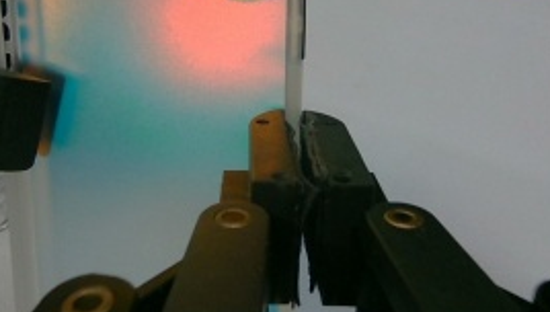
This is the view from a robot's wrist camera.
I need to know which is nearer the camera, pixel (409,113) or pixel (132,113). Use a full sentence.
Answer: Of pixel (409,113) and pixel (132,113), nearest the camera position is pixel (132,113).
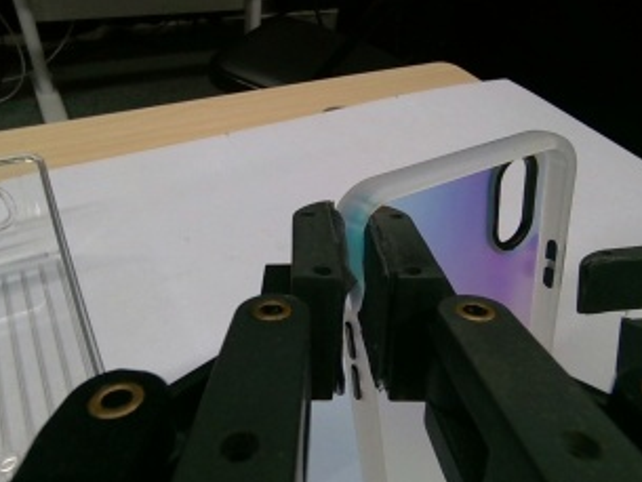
I need to know which is nearer the camera, pixel (93,243) or pixel (150,121). Use a full sentence.
Answer: Of pixel (93,243) and pixel (150,121), nearest the camera position is pixel (93,243).
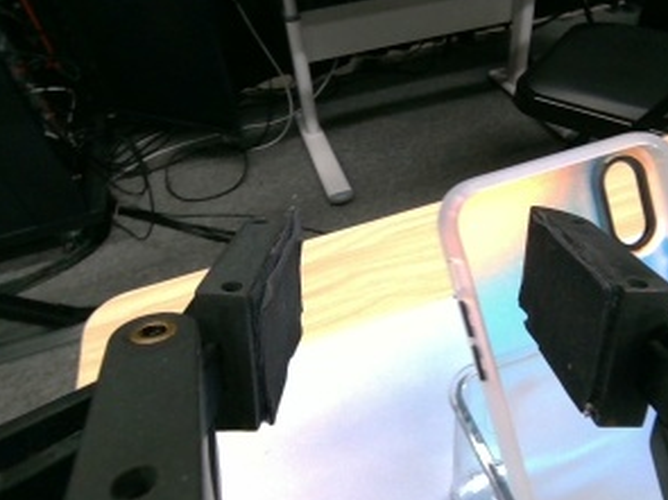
I need to know which is nearer the camera, the translucent phone case at (501,263) or pixel (485,145). Use a full sentence.
Answer: Of the translucent phone case at (501,263) and pixel (485,145), nearest the camera position is the translucent phone case at (501,263).
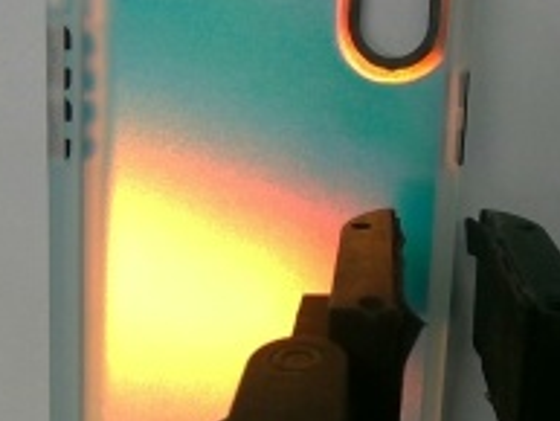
I need to know which is nearer the camera, pixel (274,355) or pixel (416,248). Use a full sentence.
Answer: Of pixel (274,355) and pixel (416,248), nearest the camera position is pixel (274,355).
